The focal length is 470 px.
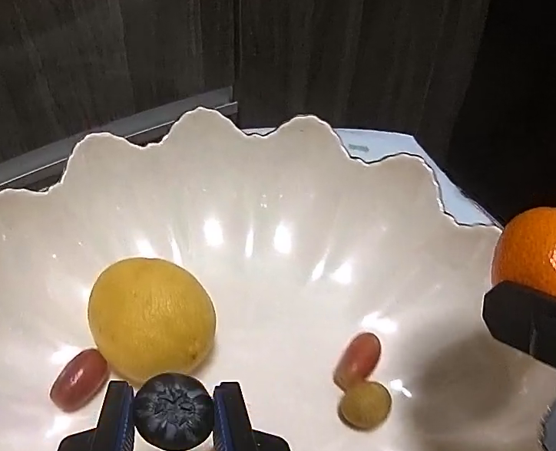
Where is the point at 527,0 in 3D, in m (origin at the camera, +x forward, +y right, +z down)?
(0.533, 0.358, -0.310)

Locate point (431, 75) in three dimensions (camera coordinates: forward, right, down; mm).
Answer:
(700, 251, -238)

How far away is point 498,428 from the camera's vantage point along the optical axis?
0.592 feet

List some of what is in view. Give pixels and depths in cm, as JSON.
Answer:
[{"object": "round yellow lemon", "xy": [152, 320], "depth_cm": 18.3}, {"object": "oval red grape", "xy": [79, 379], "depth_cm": 19.3}, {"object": "small dark blueberry", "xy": [173, 413], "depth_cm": 10.7}, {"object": "white scalloped ceramic bowl", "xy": [471, 255], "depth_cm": 22.5}]

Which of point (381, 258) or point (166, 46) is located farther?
point (166, 46)

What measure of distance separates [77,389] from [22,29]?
30.3 centimetres

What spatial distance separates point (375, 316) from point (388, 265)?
0.03m

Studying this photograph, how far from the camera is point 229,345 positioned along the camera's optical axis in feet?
0.77

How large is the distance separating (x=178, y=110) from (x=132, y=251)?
0.887ft

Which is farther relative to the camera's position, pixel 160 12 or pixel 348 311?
pixel 160 12

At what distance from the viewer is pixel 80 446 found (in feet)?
0.28

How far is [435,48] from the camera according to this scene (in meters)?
0.66

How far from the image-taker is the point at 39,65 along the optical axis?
36.0 cm

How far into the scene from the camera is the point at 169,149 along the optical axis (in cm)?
25.5

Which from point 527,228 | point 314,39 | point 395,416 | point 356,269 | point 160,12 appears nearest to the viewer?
point 527,228

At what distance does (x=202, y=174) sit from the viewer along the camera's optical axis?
260 millimetres

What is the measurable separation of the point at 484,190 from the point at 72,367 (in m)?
0.73

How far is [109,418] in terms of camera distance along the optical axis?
9.4 centimetres
